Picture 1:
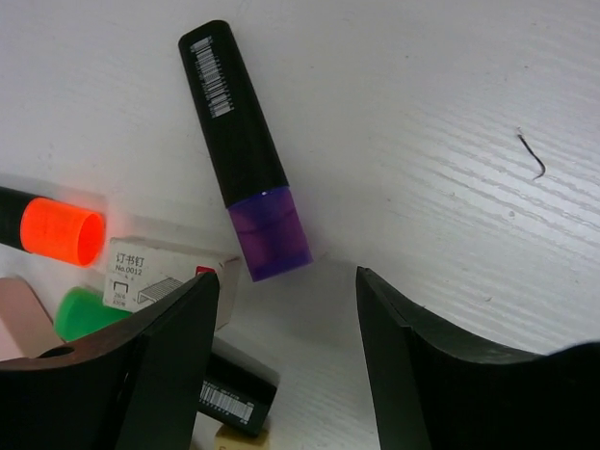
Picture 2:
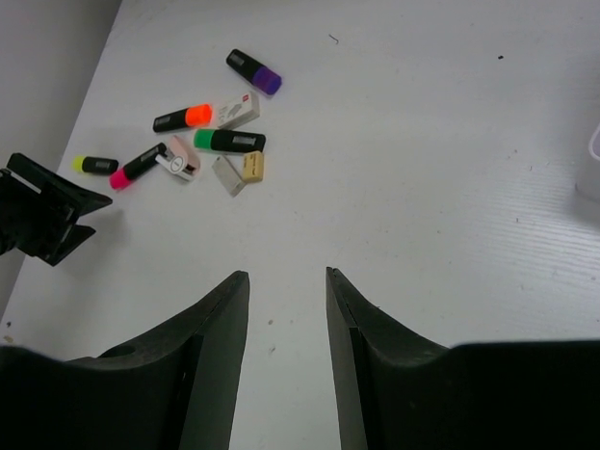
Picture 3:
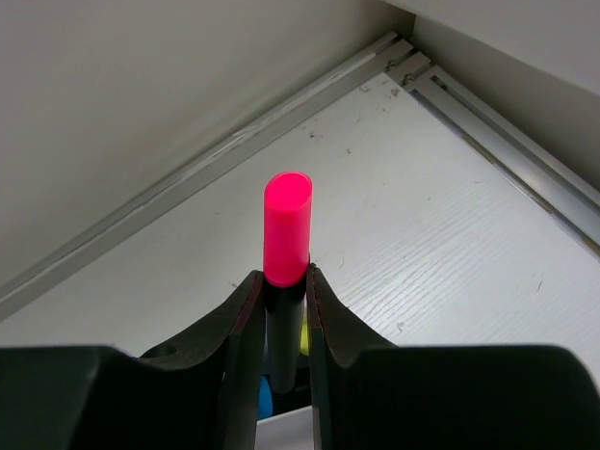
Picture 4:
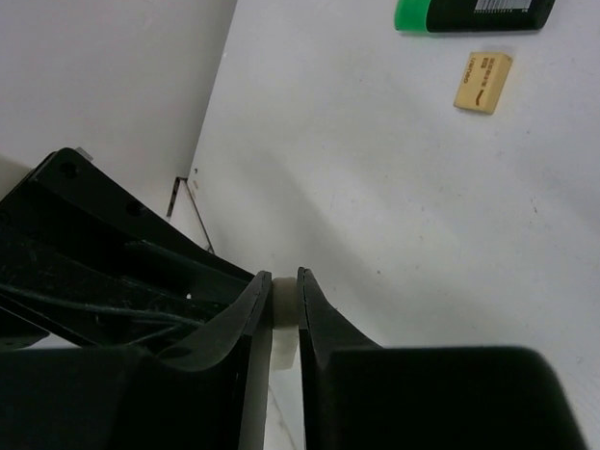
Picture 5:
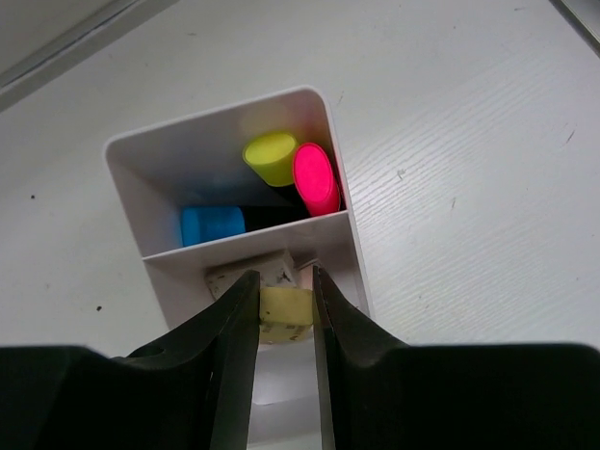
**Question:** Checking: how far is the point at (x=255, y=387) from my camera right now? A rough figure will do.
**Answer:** 10 inches

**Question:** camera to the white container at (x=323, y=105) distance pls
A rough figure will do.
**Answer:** 6 inches

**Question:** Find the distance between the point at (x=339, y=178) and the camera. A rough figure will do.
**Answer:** 6 inches

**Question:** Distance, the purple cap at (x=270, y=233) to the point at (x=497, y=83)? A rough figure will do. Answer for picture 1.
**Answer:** 4 inches

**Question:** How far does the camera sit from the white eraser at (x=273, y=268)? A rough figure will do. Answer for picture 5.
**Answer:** 8 inches

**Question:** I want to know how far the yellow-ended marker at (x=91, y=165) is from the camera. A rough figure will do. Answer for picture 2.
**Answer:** 23 inches

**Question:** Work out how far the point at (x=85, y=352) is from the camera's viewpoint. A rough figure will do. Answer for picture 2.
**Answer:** 20 inches

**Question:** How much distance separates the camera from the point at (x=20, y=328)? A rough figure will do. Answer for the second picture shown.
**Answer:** 24 inches

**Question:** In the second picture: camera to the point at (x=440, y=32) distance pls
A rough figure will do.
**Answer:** 15 inches

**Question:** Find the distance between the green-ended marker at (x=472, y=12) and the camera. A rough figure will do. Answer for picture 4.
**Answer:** 9 inches

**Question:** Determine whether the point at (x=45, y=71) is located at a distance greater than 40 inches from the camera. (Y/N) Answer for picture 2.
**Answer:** N

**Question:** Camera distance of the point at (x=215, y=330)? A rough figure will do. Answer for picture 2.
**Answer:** 4 inches

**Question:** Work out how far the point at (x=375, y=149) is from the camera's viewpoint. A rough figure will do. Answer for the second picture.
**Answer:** 15 inches

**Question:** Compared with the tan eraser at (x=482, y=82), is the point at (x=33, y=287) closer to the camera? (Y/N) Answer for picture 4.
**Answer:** Y

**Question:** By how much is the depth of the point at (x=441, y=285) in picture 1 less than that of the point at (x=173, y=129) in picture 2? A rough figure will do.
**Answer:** 15 inches

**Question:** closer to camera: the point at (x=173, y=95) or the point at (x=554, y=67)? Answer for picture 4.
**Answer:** The point at (x=554, y=67)

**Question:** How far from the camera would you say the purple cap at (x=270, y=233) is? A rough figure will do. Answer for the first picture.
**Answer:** 6 inches

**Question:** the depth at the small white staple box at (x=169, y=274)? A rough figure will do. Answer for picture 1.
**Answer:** 6 inches

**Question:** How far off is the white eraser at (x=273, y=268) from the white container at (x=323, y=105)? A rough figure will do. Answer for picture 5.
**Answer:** 4 inches

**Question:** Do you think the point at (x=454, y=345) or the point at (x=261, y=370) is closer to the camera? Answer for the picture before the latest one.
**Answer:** The point at (x=261, y=370)

